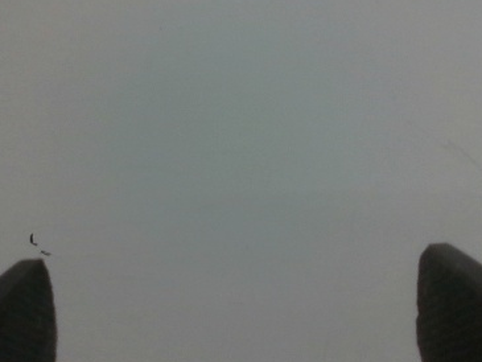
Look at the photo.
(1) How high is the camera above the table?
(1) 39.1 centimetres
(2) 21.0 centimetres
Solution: (2) 21.0 centimetres
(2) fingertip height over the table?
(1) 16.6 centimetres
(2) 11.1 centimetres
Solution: (2) 11.1 centimetres
